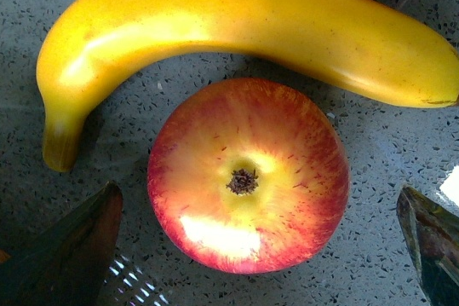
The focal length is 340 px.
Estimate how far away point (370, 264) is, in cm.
16.1
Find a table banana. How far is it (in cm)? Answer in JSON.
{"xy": [152, 13], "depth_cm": 13.3}
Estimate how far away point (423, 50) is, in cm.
12.7
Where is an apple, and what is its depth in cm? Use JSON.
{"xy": [249, 165], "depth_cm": 10.0}
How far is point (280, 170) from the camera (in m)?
0.099
